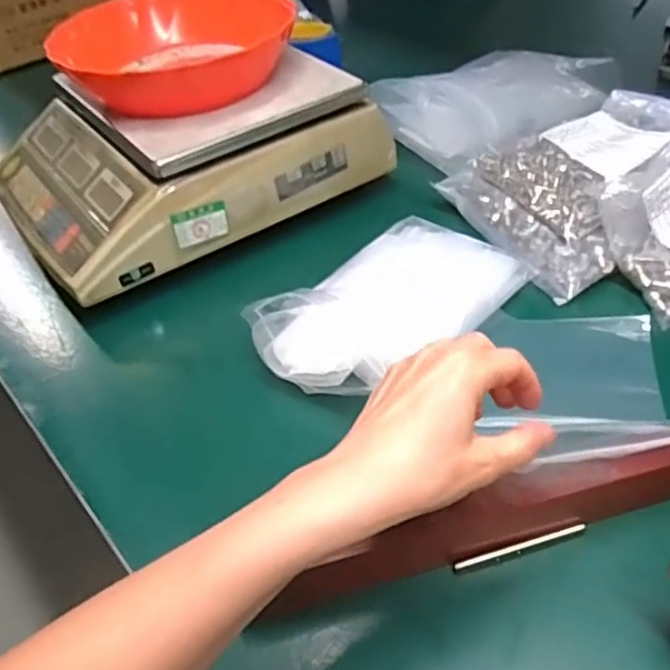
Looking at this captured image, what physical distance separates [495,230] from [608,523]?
0.978 ft

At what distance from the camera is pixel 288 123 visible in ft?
1.93

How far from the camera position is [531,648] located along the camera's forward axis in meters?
0.33

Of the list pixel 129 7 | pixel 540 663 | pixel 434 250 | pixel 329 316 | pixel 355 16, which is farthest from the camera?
pixel 355 16

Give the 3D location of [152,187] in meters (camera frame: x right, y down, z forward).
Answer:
(-0.143, -0.115, 0.557)

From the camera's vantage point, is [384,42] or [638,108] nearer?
[638,108]

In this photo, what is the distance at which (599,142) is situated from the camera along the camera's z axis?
23.15 inches

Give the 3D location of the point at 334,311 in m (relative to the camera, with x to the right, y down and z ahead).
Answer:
(0.000, -0.016, 0.488)

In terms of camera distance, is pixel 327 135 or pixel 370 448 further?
pixel 327 135

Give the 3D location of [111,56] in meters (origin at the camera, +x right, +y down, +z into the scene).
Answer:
(-0.204, -0.253, 0.661)

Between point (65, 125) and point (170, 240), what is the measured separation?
0.641 feet

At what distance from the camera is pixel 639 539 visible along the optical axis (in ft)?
1.19

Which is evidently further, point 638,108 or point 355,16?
point 355,16

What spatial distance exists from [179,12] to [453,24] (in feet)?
2.41

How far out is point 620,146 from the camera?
1.901ft

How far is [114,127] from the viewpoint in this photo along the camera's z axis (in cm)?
60.6

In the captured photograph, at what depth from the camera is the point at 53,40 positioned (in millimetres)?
615

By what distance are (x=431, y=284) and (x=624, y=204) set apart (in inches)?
6.22

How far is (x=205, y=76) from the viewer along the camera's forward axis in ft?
1.94

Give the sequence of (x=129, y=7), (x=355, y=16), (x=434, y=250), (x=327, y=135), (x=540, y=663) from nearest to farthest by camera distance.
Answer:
(x=540, y=663)
(x=434, y=250)
(x=327, y=135)
(x=129, y=7)
(x=355, y=16)

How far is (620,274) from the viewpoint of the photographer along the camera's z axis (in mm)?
539

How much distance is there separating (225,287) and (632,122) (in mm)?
392

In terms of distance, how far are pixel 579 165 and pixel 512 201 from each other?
0.204 feet
